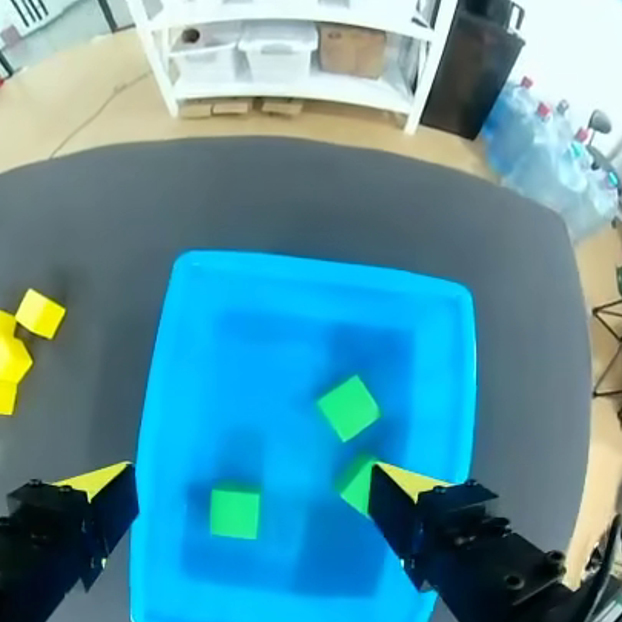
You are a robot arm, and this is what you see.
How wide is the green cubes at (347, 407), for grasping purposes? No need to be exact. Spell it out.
three centimetres
